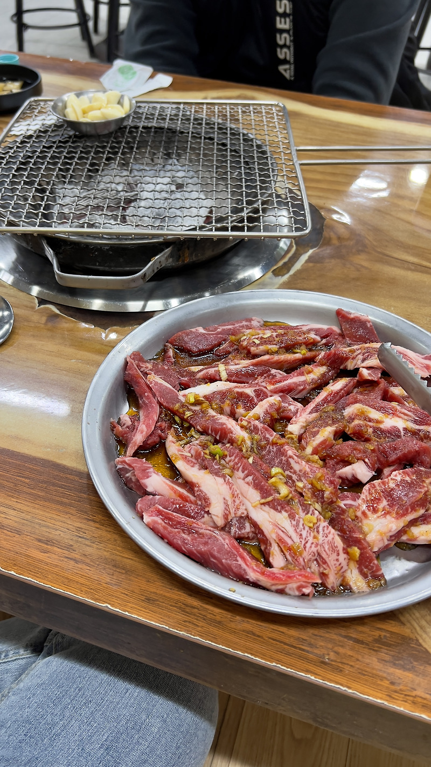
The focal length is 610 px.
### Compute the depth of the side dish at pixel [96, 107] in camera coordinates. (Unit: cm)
Around 65.3cm

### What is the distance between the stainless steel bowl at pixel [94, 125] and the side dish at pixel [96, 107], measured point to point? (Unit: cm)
Around 3.3cm

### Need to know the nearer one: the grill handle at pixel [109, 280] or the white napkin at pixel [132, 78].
The grill handle

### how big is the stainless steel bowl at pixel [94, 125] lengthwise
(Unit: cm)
Around 8.0cm

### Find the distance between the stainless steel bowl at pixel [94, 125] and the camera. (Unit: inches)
Around 25.0in

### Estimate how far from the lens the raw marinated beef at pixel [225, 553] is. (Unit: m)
Around 0.387m

